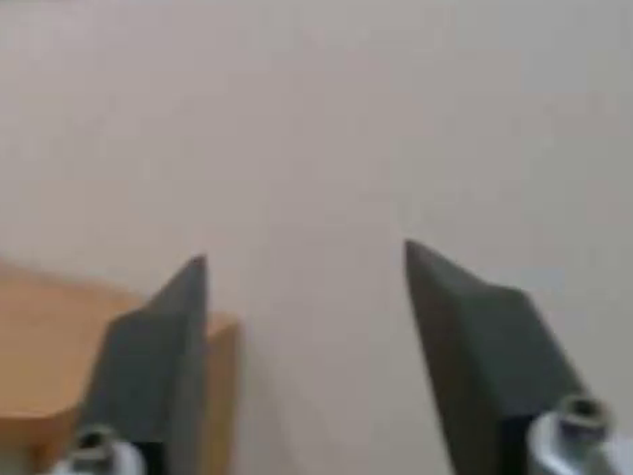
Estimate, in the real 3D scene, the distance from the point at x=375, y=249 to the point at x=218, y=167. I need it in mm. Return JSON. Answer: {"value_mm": 169}
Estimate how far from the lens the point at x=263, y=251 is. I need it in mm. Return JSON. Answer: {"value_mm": 657}
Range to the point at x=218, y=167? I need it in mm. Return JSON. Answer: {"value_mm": 665}
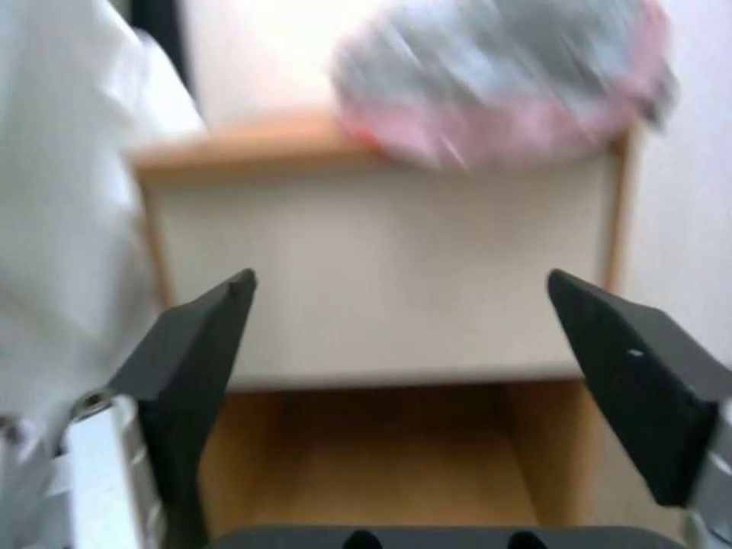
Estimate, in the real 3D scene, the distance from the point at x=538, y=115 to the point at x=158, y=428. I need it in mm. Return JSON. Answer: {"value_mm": 256}
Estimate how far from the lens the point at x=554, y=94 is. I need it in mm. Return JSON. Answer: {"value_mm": 247}
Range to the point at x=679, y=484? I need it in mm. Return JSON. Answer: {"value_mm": 78}
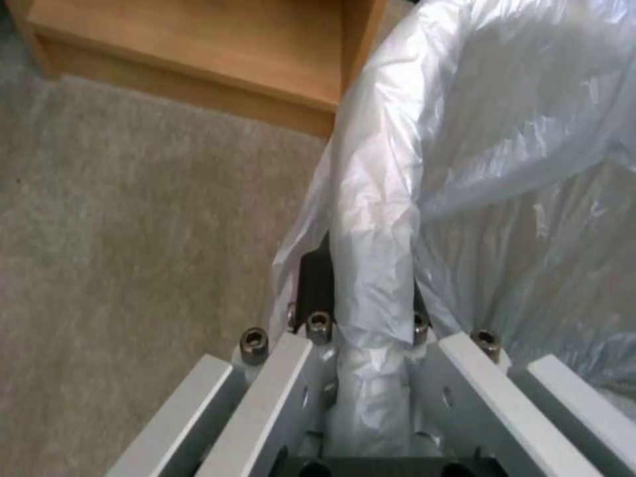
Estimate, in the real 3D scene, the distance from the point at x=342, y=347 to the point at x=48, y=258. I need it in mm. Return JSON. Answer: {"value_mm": 397}
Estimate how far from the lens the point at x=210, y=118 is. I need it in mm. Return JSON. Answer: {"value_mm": 448}
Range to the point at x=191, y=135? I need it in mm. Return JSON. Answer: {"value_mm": 435}
